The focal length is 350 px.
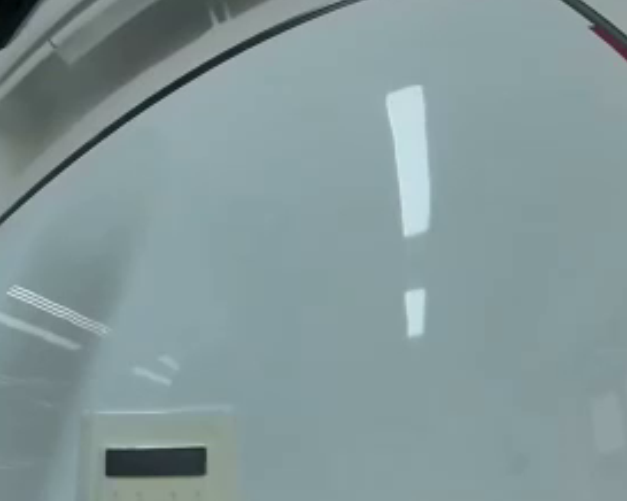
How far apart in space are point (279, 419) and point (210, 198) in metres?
0.207

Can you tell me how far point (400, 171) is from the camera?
0.915 feet

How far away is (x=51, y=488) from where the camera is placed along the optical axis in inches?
7.57

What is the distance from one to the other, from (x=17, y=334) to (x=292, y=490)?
1.270 ft

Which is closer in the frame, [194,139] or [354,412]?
[354,412]

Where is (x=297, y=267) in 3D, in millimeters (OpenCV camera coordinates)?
(-11, 12, 255)

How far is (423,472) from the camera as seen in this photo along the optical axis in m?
0.167

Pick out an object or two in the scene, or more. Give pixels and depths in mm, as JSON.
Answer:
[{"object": "whiteboard", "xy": [474, 343], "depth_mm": 201}]

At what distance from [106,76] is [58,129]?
336mm

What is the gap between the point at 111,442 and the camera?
0.076 meters

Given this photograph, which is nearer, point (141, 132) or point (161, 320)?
point (161, 320)

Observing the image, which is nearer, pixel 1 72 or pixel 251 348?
pixel 251 348

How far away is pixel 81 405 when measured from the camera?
0.233m

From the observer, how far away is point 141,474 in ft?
0.242

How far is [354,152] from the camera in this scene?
0.300 meters

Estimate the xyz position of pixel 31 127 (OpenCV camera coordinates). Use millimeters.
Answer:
(-1396, -800, 1530)

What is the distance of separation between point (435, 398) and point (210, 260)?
189 millimetres

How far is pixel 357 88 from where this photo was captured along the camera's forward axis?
1.129ft
